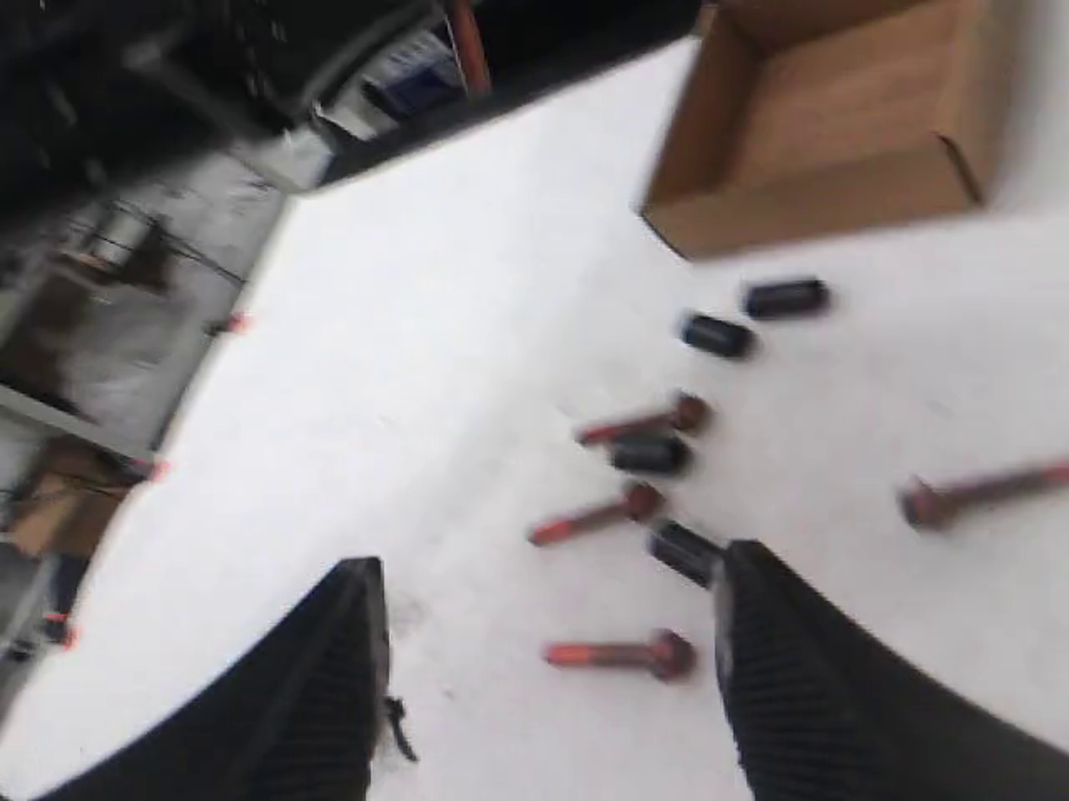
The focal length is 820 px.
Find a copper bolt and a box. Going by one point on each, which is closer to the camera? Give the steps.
Copper bolt: at (670, 658), depth ≈ 36.7 cm
Box: at (832, 115), depth ≈ 48.6 cm
Comparison: 36.7 < 48.6
Answer: copper bolt
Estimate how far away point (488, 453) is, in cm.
56.5
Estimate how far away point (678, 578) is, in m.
0.398
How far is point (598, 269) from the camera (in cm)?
59.0
